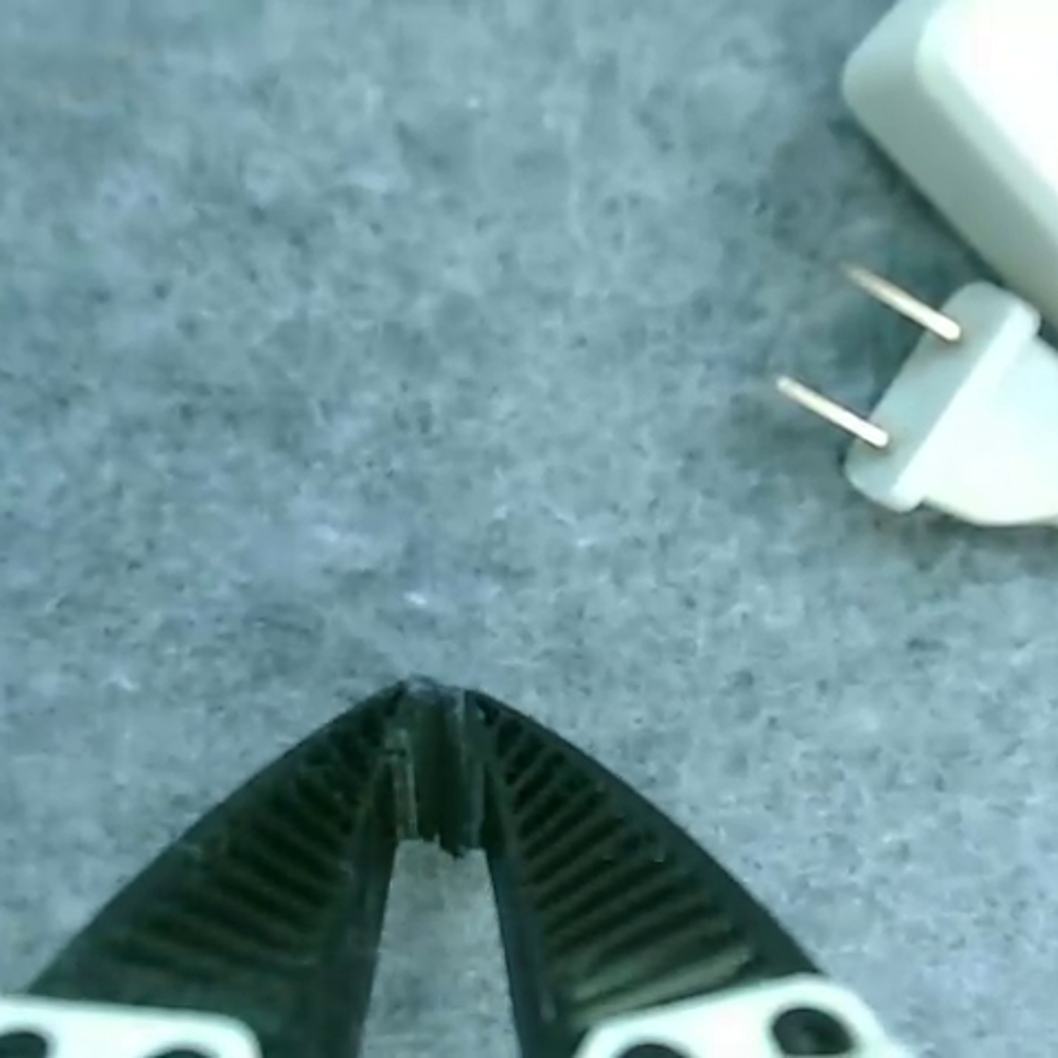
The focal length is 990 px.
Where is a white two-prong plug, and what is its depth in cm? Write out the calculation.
Position in the image: (988, 430)
Endpoints: (977, 523), (1029, 306)
Size in pixels = √((1029 − 977)² + (523 − 306)²) = 223 px
Actual size ≈ 2.3 cm
Distance = focal length × actual size / size in pixels = 990 × 2.3 / 223 = 10.2 cm
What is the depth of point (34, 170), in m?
0.103
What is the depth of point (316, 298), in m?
0.107
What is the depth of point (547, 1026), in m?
0.077
